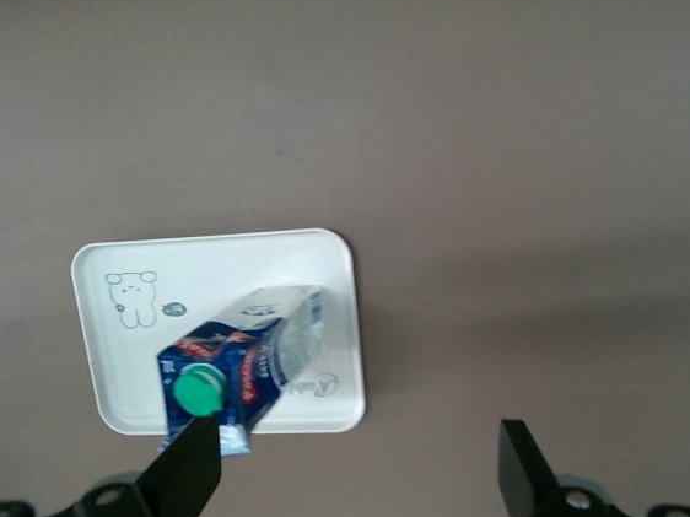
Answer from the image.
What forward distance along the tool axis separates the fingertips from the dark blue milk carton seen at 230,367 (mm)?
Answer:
About 143 millimetres.
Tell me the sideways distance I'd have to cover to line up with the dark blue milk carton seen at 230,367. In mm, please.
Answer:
Left by 96 millimetres.
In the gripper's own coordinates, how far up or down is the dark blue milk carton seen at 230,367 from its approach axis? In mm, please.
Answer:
Down by 28 millimetres.
